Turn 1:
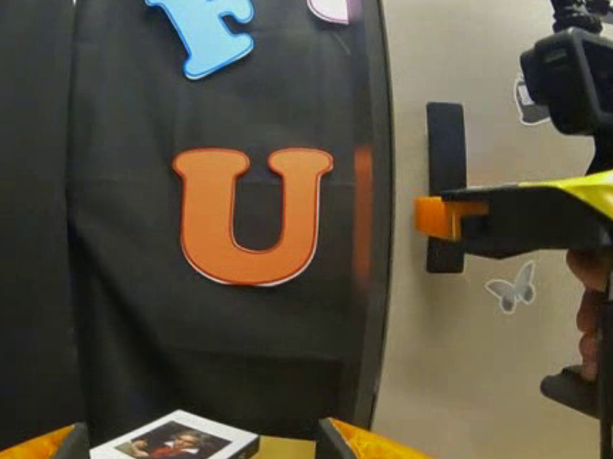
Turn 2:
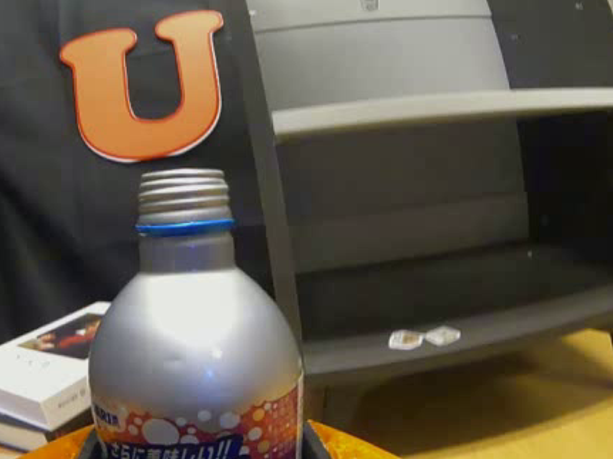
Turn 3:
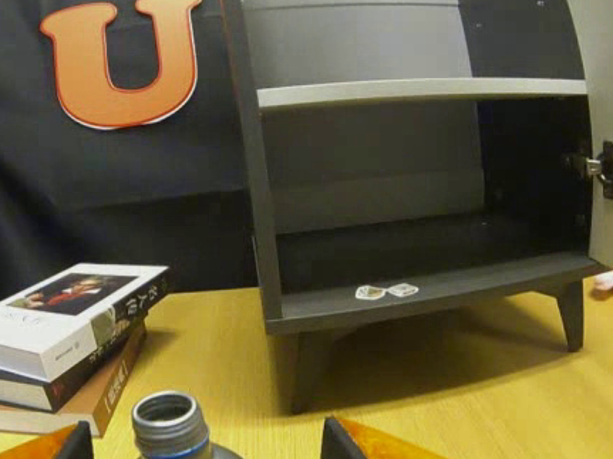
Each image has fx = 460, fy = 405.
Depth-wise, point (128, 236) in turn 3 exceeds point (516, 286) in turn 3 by 367 millimeters.
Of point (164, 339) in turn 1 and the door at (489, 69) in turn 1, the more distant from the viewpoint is point (164, 339) in turn 1.
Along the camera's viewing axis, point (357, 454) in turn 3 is 119 millimeters out.
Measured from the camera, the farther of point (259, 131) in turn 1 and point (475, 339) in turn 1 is point (259, 131) in turn 1.
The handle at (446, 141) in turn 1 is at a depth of 371 millimeters.
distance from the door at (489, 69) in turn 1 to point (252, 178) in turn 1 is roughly 556 millimeters
